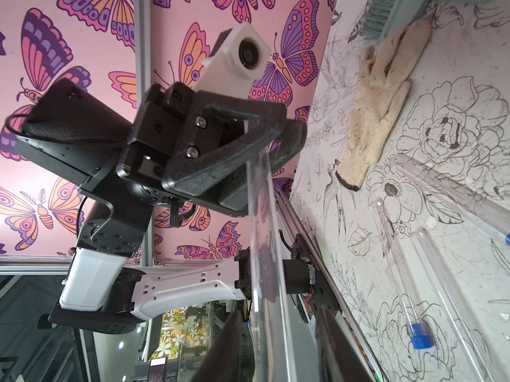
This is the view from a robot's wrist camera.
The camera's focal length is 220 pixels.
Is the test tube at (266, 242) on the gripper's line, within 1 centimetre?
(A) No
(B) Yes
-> A
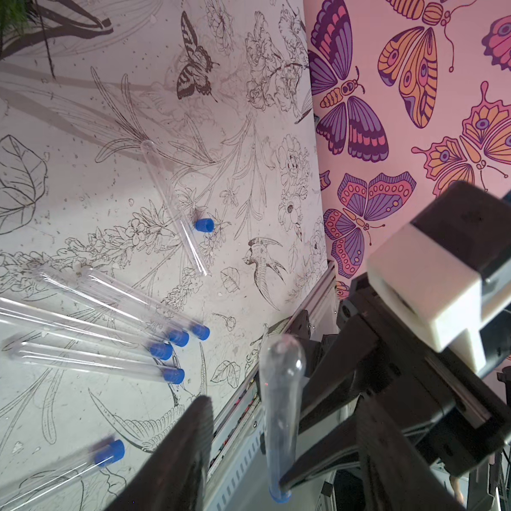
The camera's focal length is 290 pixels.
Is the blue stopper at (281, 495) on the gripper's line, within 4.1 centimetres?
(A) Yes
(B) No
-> B
